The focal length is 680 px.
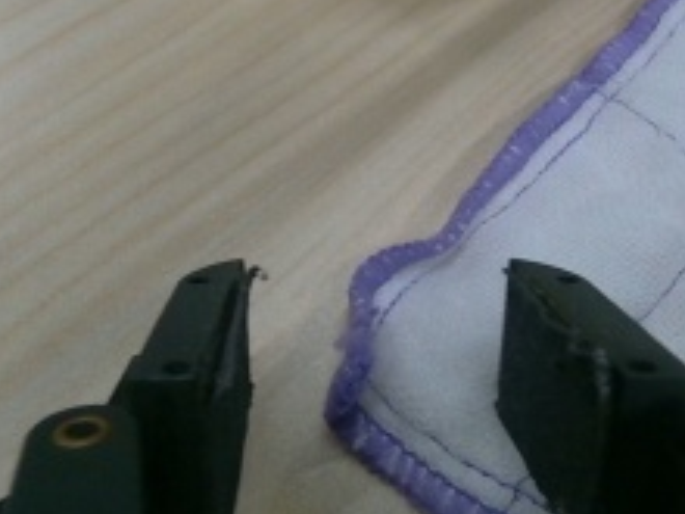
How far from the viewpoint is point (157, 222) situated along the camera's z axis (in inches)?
5.23

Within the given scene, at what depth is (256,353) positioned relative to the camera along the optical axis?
0.122 m

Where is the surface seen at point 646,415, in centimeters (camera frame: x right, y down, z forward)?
(3.1, 1.6, 7.1)

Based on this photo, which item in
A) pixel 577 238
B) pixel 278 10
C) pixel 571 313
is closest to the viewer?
pixel 571 313

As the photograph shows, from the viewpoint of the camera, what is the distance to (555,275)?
0.094 m

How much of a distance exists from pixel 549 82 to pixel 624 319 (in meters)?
0.083

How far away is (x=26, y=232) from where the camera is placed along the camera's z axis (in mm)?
131

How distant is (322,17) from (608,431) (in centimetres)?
11.8

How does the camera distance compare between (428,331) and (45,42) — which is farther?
(45,42)

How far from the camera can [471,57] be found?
153 millimetres

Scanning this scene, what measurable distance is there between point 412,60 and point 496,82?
0.063 feet

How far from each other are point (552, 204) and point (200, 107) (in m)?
0.076

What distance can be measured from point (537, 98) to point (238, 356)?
0.095 meters

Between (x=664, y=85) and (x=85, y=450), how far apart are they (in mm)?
141

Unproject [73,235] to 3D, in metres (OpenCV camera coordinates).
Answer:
(-0.053, -0.004, 0.131)

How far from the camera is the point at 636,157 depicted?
0.142 meters

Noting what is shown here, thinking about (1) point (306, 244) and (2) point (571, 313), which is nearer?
(2) point (571, 313)

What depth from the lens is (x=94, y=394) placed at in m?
0.118

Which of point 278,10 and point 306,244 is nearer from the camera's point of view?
point 306,244

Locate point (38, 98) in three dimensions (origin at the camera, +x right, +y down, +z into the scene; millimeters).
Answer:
(-66, -35, 145)

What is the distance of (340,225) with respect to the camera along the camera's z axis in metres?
0.134

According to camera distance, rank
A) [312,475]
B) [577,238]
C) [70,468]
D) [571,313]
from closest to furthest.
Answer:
[70,468] < [571,313] < [312,475] < [577,238]

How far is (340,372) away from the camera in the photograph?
0.121 m
